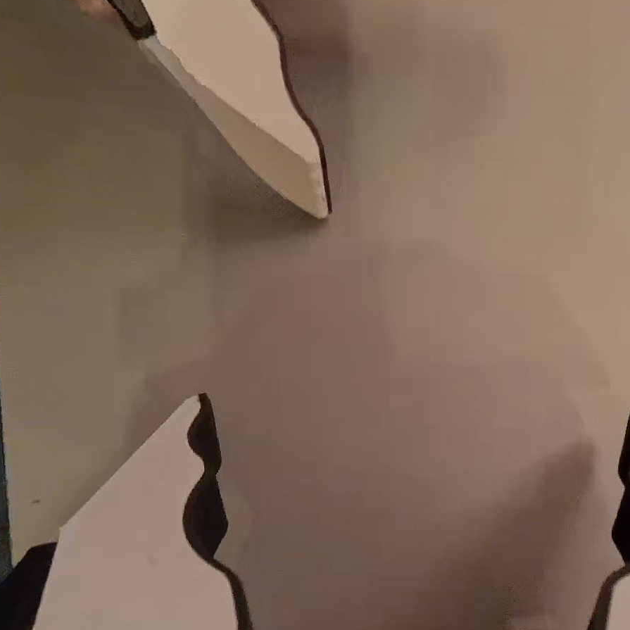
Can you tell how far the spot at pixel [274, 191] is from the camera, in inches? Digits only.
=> 7.1
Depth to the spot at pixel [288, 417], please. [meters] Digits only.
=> 0.154
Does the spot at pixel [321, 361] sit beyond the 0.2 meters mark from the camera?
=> No.
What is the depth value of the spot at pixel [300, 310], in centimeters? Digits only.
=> 16.6
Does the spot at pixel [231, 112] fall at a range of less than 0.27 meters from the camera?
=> Yes.
